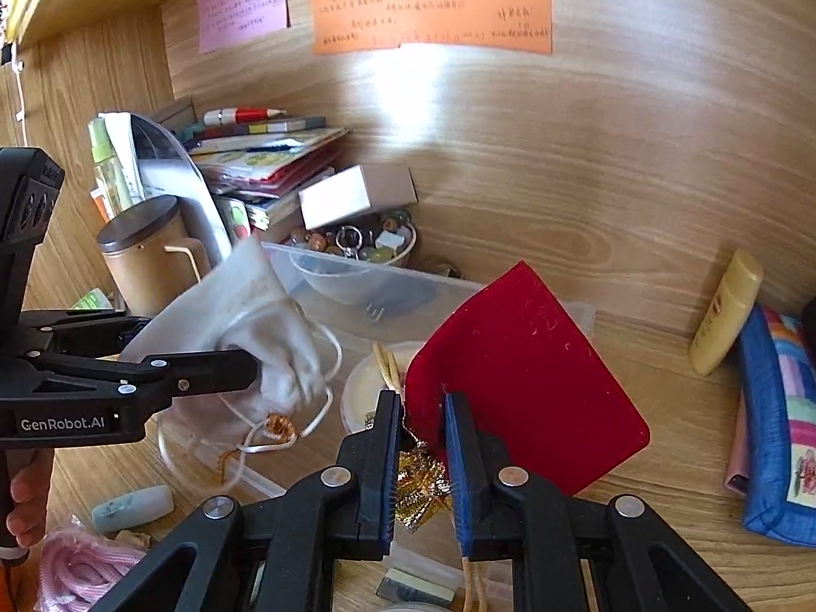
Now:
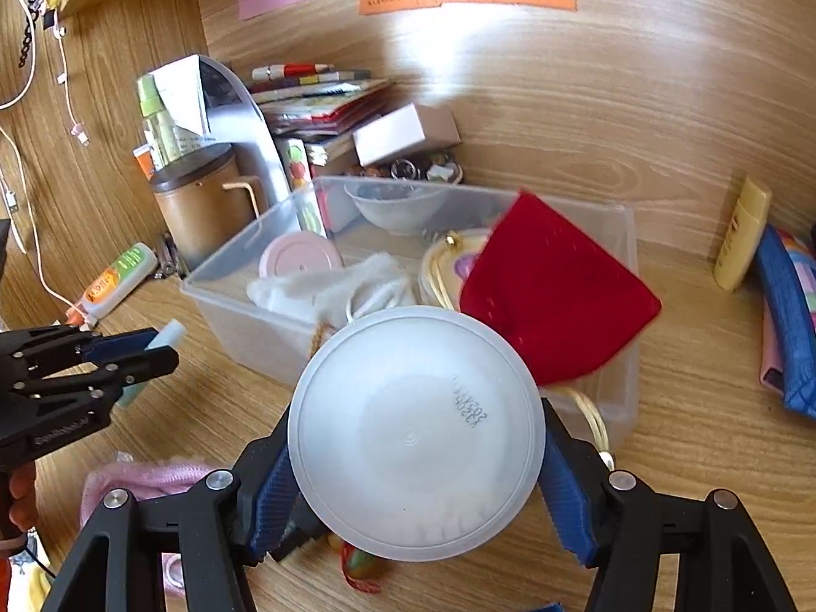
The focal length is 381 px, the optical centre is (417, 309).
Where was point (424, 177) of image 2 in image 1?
[372, 246]
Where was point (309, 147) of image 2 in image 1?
[251, 209]
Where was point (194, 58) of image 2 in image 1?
[127, 112]
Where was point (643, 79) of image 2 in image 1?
[625, 137]
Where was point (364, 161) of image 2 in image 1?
[309, 225]
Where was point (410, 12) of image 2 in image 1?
[367, 53]
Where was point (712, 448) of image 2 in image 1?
hidden
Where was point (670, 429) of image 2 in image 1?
hidden
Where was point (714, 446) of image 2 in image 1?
hidden
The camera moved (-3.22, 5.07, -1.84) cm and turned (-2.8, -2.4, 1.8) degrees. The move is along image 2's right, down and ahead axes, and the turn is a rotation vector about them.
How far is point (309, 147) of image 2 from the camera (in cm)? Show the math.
Same point in image 1: (251, 209)
Lens distortion: too large to triangulate
Depth ≈ 30.4 cm
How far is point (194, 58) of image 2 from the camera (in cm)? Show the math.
Same point in image 1: (127, 112)
Lens distortion: too large to triangulate
Depth ≈ 20.0 cm
